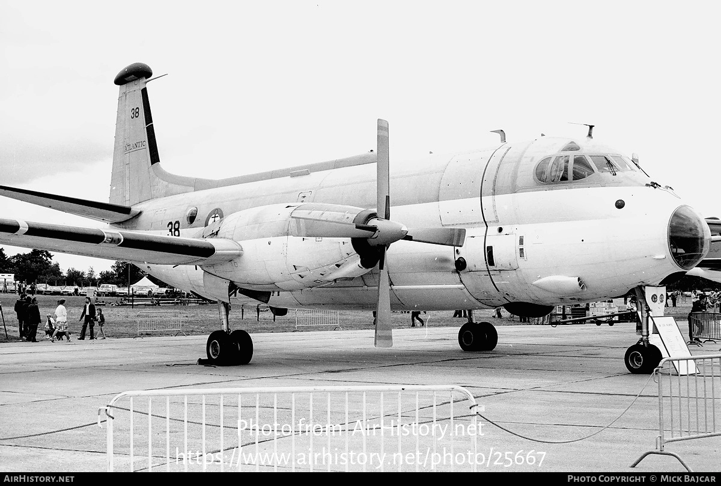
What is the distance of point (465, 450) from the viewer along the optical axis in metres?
6.66

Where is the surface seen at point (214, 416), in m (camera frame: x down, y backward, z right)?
(2.12, -9.02, -1.78)

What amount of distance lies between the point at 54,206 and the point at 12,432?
12.0 metres

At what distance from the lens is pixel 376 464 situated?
603 centimetres

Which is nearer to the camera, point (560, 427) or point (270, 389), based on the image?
point (270, 389)

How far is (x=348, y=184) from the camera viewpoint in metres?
16.2

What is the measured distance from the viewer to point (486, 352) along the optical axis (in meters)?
18.2

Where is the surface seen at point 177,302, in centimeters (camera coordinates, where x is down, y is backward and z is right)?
(606, -7506, -1863)

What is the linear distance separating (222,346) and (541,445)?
9.37m

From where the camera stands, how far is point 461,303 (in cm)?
1501

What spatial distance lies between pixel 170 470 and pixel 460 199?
9454 millimetres

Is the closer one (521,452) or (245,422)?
(521,452)

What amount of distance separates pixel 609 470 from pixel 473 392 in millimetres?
4695

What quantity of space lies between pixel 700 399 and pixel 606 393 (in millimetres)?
1299

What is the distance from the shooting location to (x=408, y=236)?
47.7 feet

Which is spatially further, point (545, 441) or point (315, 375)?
point (315, 375)

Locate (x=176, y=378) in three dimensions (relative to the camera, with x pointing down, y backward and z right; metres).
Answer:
(2.41, -13.09, -3.27)

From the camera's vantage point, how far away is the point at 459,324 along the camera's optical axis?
4188cm

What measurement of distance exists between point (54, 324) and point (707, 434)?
79.0 ft

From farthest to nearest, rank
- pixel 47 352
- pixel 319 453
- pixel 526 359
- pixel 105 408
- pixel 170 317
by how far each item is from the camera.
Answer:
pixel 170 317
pixel 47 352
pixel 526 359
pixel 319 453
pixel 105 408

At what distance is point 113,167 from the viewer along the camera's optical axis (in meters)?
23.6

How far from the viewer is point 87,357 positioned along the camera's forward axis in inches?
740

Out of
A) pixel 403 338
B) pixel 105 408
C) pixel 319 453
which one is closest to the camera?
pixel 105 408
